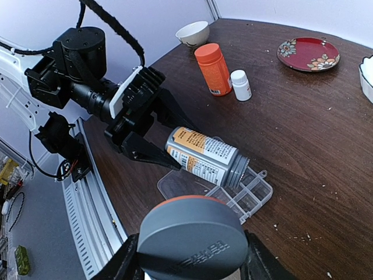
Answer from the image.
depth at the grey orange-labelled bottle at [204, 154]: 230 mm
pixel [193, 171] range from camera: 242 mm
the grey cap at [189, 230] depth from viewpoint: 70 mm
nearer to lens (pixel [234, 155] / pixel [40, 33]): Pixel [234, 155]
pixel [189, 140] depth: 241 mm
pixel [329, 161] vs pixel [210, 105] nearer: Pixel [329, 161]
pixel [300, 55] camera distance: 398 mm
